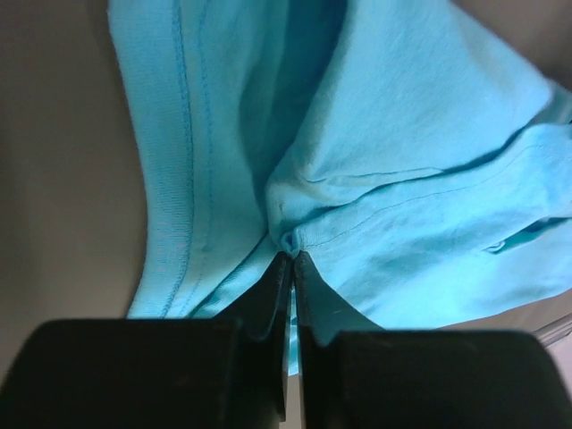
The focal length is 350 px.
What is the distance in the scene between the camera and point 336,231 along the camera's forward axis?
0.490 feet

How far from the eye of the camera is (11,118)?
0.086m

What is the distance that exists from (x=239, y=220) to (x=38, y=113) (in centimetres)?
6.9

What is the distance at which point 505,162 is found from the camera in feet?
0.527

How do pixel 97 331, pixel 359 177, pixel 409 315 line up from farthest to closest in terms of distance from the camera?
pixel 409 315 → pixel 359 177 → pixel 97 331

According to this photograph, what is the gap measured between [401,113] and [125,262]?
107 millimetres

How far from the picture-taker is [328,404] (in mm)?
43

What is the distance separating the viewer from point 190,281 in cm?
13.8

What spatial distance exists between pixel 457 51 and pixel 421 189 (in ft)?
0.206

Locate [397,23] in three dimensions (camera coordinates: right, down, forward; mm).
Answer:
(27, -49, 88)

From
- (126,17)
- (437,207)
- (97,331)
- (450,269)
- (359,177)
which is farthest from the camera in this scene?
(450,269)

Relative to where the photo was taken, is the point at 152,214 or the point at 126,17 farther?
the point at 152,214

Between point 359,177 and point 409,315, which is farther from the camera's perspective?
point 409,315

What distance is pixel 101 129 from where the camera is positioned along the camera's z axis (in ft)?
0.317

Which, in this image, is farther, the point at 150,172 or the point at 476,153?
the point at 476,153

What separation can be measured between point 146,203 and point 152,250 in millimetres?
19

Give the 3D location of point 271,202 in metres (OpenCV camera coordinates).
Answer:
(-0.007, -0.005, 0.129)

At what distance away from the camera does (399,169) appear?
128mm

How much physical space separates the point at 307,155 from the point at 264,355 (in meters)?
0.068

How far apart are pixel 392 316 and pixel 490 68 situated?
0.162m

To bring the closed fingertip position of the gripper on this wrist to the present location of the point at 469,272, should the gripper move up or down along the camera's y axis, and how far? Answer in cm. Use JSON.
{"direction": "down", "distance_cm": 2.3}

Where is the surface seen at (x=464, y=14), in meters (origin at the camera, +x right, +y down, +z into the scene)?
(0.053, -0.061, 0.105)

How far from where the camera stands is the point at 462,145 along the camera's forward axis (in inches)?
5.28

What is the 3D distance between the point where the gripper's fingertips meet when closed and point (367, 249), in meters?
0.040

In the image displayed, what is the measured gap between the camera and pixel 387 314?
0.719 ft

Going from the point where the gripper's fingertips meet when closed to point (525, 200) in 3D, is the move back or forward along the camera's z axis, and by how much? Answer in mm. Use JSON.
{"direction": "forward", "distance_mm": 49}

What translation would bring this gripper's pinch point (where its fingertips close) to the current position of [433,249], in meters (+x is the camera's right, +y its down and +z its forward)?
(0.076, 0.000, 0.039)
